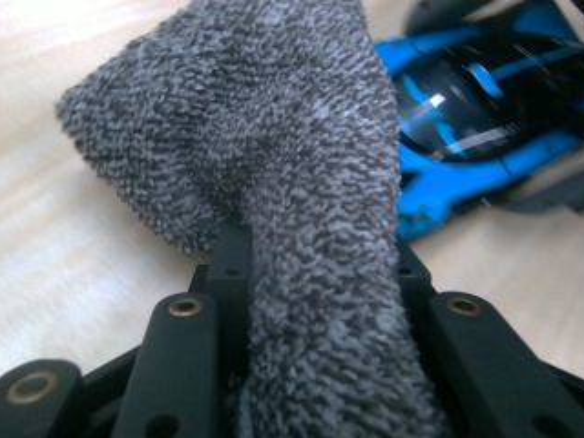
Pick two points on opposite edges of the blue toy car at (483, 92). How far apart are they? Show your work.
Real size ≈ 6.0 cm
Edges: (449, 29), (528, 175)
Apparent size = √((528 − 449)² + (175 − 29)²) = 166 px
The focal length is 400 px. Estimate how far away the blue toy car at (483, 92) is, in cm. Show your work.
Distance from the camera = focal length × real size ÷ apparent size = 400 × 6.0 ÷ 166 = 14.5 cm
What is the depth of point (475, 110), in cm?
12.8
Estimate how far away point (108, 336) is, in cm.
10.5
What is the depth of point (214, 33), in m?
0.09
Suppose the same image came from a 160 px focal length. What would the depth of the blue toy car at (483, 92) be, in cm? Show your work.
Distance from the camera = focal length × real size ÷ apparent size = 160 × 6.0 ÷ 166 = 5.8 cm
